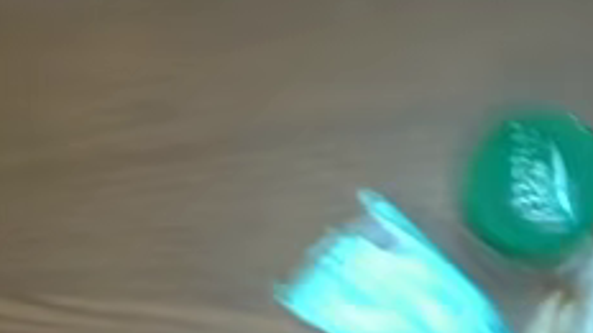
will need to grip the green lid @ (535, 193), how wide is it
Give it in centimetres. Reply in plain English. The span of the green lid @ (535, 193) from edge to edge is 6.4 centimetres.
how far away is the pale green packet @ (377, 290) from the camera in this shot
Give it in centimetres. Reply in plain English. Looking through the camera, the pale green packet @ (377, 290) is about 42.1 centimetres away.
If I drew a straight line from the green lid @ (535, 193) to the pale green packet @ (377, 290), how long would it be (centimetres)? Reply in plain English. distance from the green lid @ (535, 193) to the pale green packet @ (377, 290) is roughly 10.1 centimetres
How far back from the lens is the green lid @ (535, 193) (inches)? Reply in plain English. From the lens, the green lid @ (535, 193) is about 13.9 inches away.
